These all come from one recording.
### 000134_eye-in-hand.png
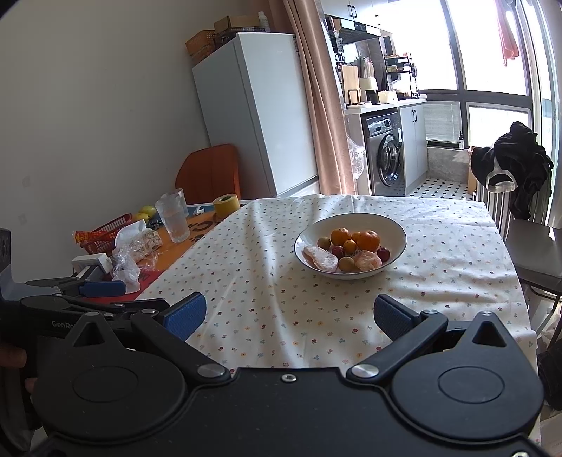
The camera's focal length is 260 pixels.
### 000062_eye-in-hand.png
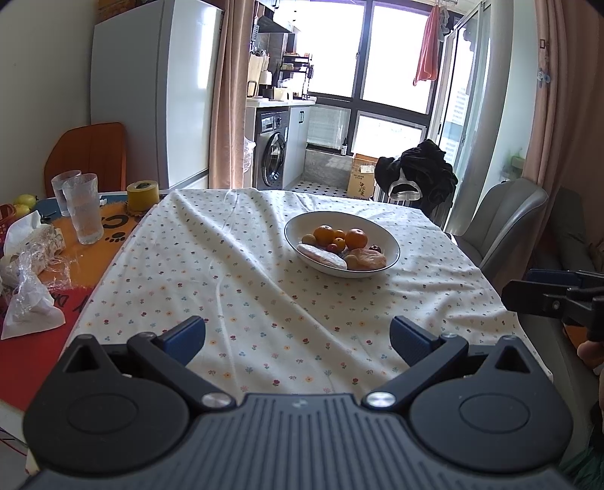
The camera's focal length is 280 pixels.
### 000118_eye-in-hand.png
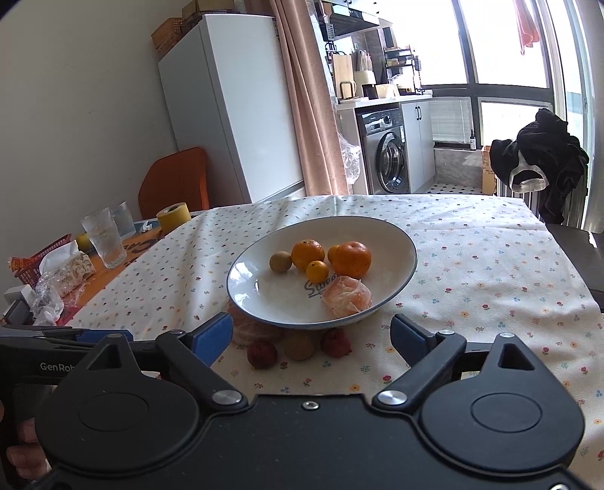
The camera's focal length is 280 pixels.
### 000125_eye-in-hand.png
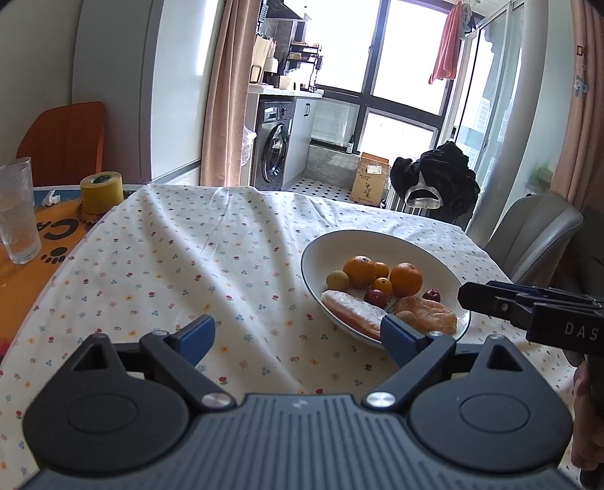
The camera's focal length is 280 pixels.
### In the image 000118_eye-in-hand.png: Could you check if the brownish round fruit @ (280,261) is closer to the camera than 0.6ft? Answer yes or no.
no

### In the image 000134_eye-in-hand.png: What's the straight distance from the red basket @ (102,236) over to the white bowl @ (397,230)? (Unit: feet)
about 2.8ft

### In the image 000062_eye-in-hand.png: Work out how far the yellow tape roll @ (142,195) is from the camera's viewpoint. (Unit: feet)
about 1.9ft

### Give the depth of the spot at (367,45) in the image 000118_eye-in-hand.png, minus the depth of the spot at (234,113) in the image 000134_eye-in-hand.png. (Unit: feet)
3.5ft

